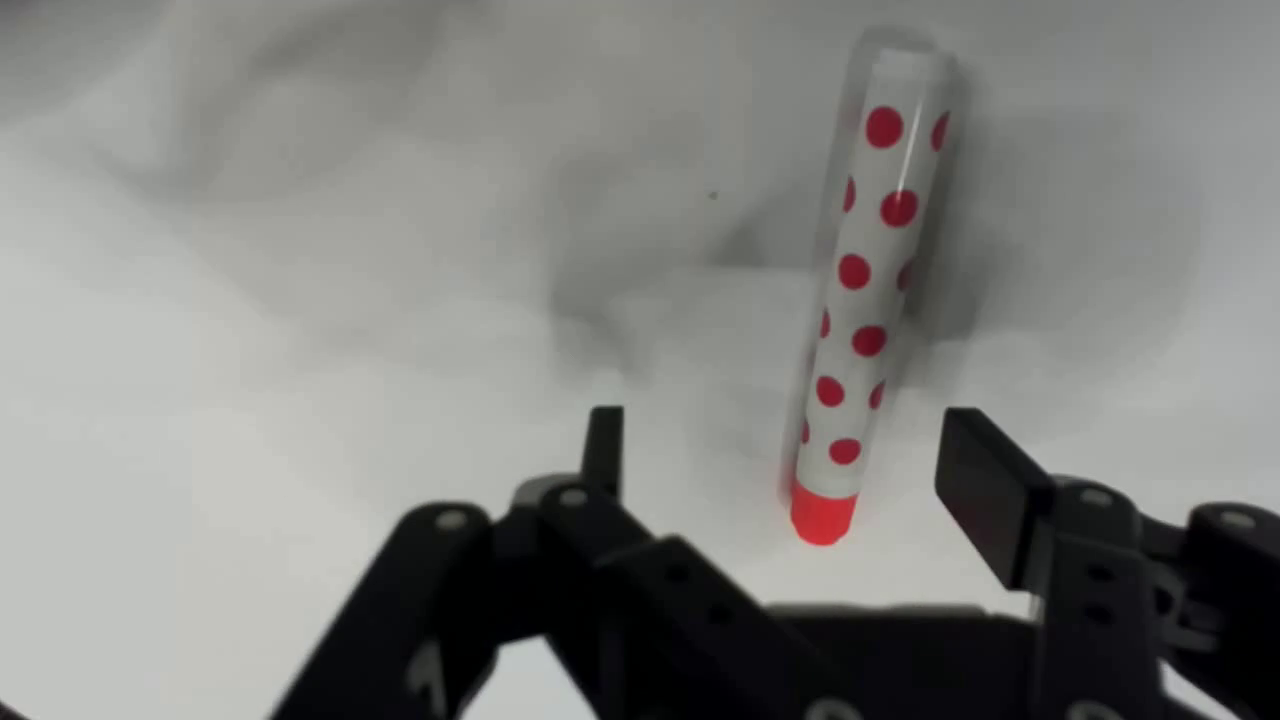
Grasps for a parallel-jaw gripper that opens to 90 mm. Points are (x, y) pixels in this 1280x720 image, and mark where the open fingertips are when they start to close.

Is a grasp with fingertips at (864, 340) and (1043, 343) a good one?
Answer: No

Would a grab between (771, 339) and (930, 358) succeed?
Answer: Yes

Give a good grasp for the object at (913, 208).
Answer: [[770, 331], [933, 344]]

